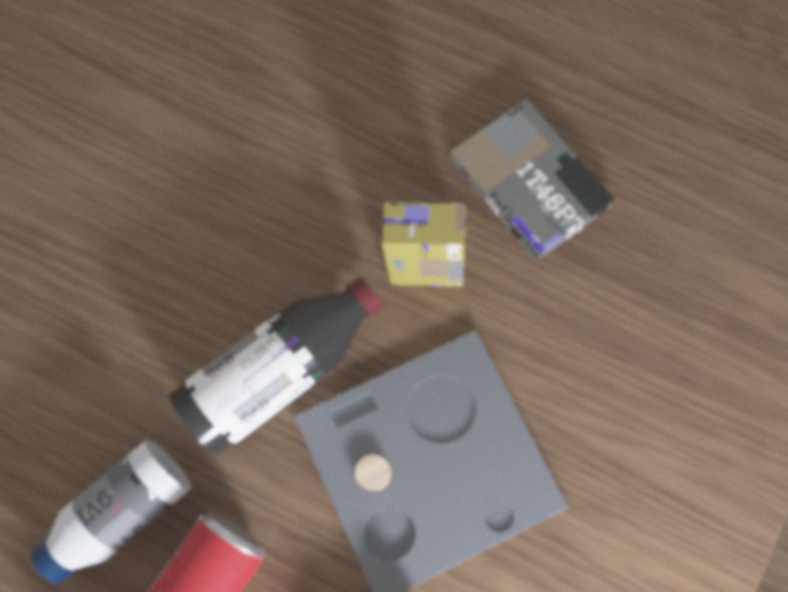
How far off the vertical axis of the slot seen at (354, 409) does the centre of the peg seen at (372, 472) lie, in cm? 5.0
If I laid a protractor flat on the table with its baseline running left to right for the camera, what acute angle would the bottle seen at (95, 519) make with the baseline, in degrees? 41
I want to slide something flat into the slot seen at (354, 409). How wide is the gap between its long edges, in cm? 1.5
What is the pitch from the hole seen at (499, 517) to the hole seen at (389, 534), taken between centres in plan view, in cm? 8.1
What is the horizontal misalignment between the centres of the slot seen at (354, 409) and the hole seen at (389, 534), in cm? 9.6
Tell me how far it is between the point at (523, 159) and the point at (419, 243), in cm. 14.6
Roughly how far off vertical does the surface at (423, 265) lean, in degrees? 0
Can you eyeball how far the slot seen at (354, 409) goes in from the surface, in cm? 0.5
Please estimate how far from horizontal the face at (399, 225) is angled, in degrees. 0
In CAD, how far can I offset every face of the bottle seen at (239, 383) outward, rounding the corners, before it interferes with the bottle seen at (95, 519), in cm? 3.2
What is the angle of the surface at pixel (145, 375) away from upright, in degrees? 90
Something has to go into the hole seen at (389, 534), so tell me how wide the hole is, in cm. 3.8
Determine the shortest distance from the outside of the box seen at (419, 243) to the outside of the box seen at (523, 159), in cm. 3.9
